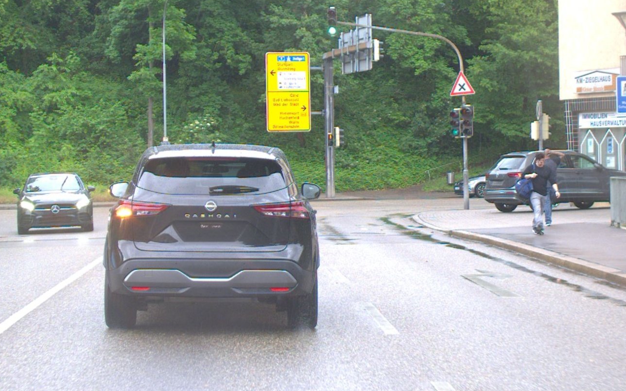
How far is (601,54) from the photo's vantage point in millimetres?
49450

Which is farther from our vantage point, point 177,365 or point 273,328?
point 273,328

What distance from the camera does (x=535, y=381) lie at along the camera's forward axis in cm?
1120

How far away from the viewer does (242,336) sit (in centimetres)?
1343

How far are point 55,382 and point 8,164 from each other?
2578 inches

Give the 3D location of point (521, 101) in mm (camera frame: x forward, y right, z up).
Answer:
(79389, 9936, 4475)

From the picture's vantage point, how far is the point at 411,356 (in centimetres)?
1241

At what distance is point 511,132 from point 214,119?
14.2 metres

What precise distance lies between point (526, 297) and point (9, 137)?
202ft

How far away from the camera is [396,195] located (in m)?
74.4

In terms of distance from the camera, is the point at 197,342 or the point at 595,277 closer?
the point at 197,342

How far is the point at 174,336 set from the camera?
13.3m

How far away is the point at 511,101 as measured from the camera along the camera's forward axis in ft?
261

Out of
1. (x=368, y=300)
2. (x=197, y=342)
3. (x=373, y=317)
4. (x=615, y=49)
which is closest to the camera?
(x=197, y=342)

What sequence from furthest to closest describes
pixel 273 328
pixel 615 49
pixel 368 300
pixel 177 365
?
pixel 615 49 > pixel 368 300 > pixel 273 328 > pixel 177 365

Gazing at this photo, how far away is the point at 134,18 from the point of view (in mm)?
79224

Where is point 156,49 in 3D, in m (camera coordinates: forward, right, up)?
(76.55, -7.23, 6.73)

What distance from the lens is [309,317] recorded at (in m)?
13.3

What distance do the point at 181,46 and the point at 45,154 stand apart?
8.19m

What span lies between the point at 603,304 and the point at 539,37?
61990 millimetres

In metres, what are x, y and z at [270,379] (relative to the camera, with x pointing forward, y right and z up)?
(11.08, -0.29, -1.22)

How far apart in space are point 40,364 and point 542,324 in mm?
4942
